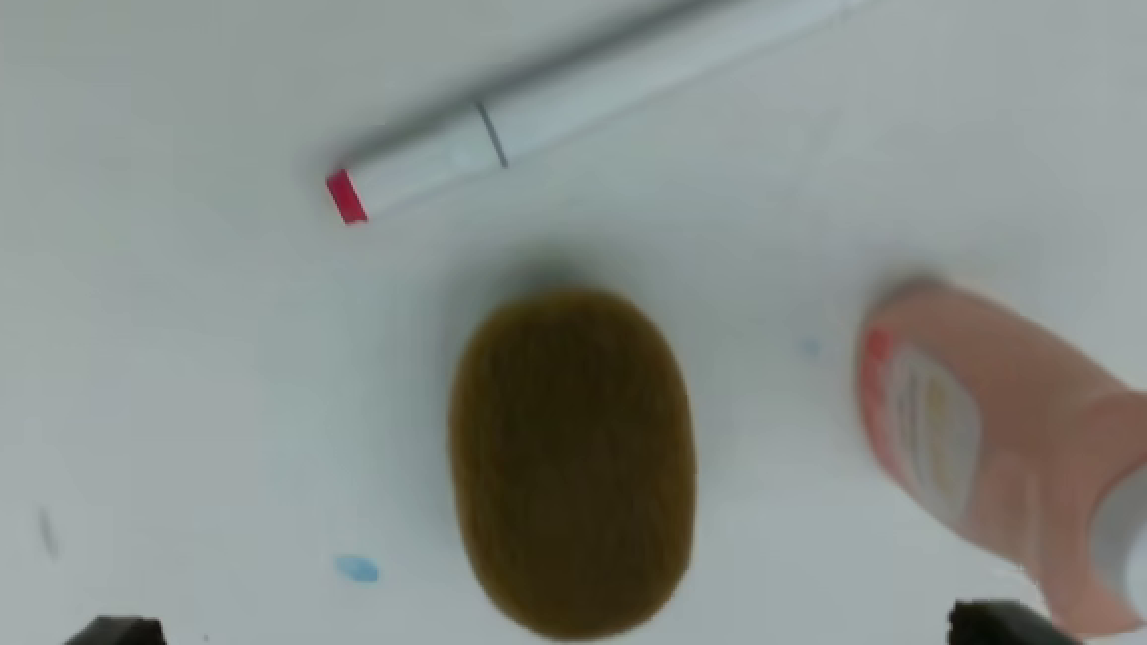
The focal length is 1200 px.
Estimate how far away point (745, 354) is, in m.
0.29
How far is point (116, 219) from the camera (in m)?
0.26
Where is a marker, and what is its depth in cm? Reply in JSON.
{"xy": [651, 54], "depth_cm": 25.5}
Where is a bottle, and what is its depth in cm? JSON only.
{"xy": [999, 467], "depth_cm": 23.0}
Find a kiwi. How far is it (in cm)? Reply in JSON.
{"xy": [572, 461], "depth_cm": 24.8}
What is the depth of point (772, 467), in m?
0.30
